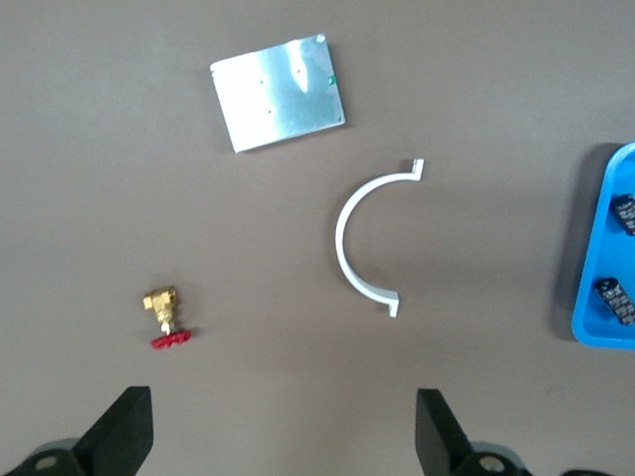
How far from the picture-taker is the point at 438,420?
12.5 cm

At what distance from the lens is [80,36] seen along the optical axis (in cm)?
51.7

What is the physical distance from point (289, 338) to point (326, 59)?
1.157 feet

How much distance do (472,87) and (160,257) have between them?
441 mm

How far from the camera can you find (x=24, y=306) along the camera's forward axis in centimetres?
58.3

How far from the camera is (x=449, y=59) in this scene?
534mm

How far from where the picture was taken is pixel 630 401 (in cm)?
63.8

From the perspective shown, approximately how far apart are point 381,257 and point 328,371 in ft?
0.573

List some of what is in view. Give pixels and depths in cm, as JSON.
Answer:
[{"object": "brass valve", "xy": [163, 314], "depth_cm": 56.9}]

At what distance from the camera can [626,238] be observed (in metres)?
0.583

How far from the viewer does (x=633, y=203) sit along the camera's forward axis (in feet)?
1.772

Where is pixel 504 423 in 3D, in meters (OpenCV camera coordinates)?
(0.268, 0.266, 0.640)

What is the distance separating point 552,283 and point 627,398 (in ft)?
0.714

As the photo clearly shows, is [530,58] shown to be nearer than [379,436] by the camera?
Yes

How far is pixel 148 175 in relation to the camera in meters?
0.553

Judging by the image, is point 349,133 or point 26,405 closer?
point 349,133

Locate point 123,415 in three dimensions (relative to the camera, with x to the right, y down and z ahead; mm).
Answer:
(-56, 51, 128)

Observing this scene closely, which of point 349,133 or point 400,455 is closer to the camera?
point 349,133
